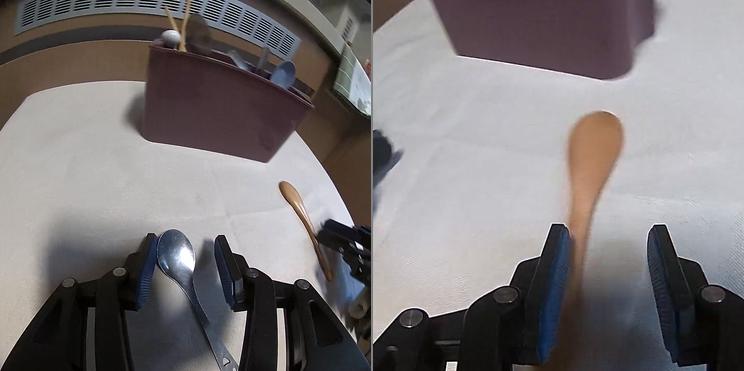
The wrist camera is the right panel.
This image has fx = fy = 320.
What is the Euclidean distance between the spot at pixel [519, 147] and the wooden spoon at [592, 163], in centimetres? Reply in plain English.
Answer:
The distance from the spot at pixel [519, 147] to the wooden spoon at [592, 163] is 4.8 cm.
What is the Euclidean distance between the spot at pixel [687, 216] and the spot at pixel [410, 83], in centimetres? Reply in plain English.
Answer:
The distance from the spot at pixel [687, 216] to the spot at pixel [410, 83] is 26.2 cm.
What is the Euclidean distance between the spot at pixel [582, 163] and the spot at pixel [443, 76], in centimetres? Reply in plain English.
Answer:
The distance from the spot at pixel [582, 163] to the spot at pixel [443, 76] is 17.0 cm.
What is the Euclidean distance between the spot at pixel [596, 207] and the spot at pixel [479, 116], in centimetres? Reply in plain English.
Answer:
The distance from the spot at pixel [596, 207] to the spot at pixel [479, 116] is 11.1 cm.
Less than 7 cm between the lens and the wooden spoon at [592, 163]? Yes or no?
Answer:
no
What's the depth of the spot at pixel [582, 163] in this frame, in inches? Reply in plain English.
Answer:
In camera coordinates, the spot at pixel [582, 163] has a depth of 6.7 in.
